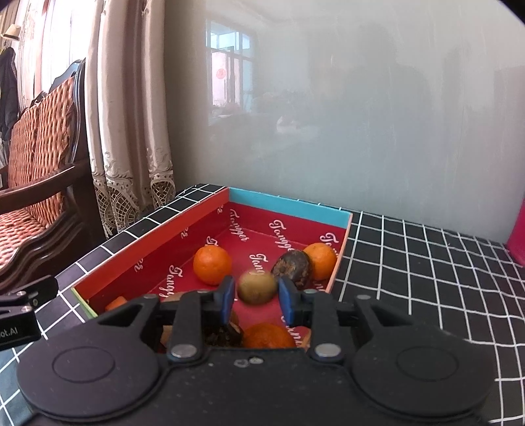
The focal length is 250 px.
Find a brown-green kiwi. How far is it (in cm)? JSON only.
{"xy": [257, 287], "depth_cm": 12.8}
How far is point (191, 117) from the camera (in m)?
0.525
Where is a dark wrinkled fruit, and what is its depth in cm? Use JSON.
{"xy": [294, 267], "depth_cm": 22.0}
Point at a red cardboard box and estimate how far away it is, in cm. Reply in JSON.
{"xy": [289, 205], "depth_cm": 30.0}
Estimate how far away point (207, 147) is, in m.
0.542
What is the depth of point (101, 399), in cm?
3.3
